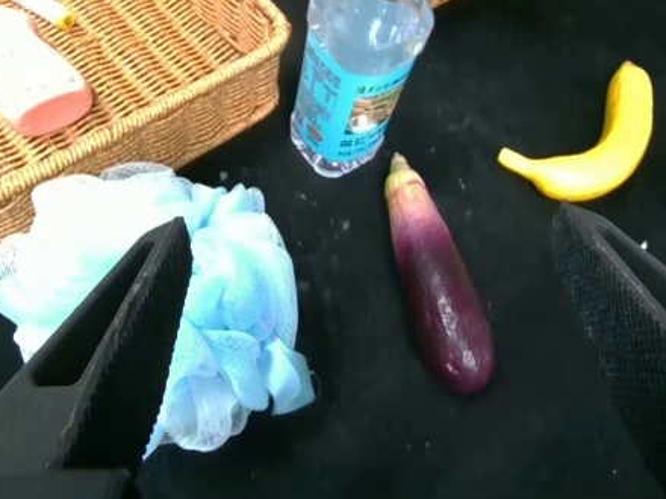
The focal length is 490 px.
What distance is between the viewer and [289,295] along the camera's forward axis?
0.23 meters

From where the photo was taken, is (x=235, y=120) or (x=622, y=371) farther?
(x=235, y=120)

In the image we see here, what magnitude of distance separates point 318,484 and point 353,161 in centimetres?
20.6

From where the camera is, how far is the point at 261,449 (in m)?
0.27

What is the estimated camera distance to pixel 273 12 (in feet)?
1.04

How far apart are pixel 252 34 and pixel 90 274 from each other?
0.745ft

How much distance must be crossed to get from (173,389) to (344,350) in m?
0.13

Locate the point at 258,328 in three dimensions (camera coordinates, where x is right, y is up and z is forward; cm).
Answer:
(-3.3, -3.5, 21.6)

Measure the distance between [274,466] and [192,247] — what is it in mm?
135

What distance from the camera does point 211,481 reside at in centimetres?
25.8

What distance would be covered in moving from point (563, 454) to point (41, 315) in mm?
290

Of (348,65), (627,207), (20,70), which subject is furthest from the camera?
(627,207)

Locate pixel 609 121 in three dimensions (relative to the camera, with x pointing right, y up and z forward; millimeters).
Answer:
(227, 105, 399)

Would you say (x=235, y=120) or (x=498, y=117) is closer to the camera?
(x=235, y=120)

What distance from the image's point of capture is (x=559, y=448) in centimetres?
29.5

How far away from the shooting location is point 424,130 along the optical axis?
0.39 metres

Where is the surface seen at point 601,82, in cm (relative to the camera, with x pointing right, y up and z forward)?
(24.9, 15.5, 44.8)

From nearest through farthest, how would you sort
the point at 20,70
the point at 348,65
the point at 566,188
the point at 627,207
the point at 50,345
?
the point at 50,345 → the point at 348,65 → the point at 20,70 → the point at 566,188 → the point at 627,207

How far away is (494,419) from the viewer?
296 millimetres

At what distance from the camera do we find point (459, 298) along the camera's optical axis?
28.8 centimetres

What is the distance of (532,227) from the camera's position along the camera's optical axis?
0.36 m

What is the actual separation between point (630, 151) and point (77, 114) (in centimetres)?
40.3

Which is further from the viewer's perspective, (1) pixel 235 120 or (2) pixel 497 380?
(1) pixel 235 120
